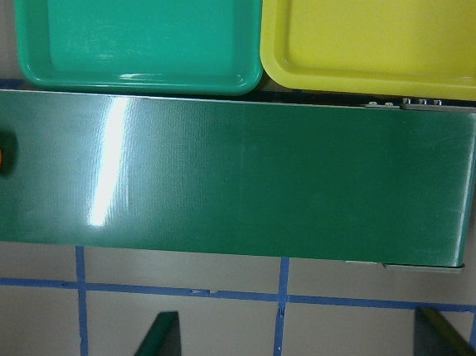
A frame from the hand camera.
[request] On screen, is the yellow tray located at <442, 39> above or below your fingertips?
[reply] above
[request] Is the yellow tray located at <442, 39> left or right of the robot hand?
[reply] right
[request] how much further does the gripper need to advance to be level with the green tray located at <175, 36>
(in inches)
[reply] 10.7
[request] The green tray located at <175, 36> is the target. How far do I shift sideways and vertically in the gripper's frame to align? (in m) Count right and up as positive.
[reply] [-0.109, 0.181]
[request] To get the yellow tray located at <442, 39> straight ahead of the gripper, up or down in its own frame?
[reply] up
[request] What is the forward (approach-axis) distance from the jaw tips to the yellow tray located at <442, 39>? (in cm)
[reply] 26.5
